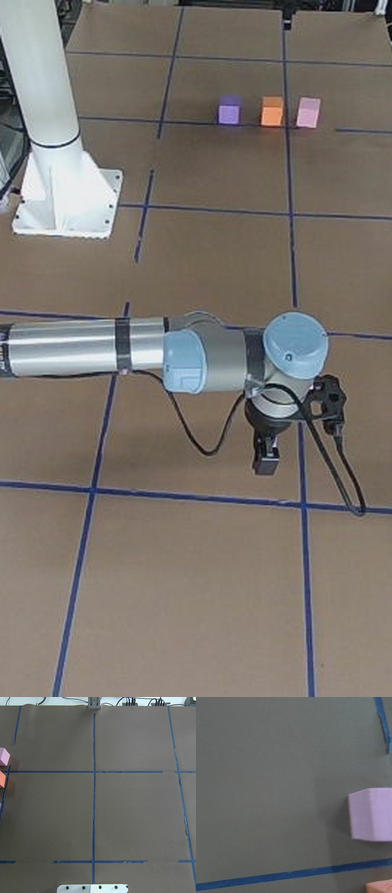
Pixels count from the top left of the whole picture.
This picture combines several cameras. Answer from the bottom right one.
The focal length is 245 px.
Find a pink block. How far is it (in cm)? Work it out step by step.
Pixel: (376, 814)
Edges: (375, 788), (375, 841)
Size in pixels = 841 − 788 = 53 px
Physical size ≈ 6.2 cm
Depth = focal length × physical size / size in pixels = 245 × 6.2 / 53 = 28.7 cm
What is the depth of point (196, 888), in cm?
33.1
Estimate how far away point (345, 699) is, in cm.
35.2
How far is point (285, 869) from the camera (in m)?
0.329
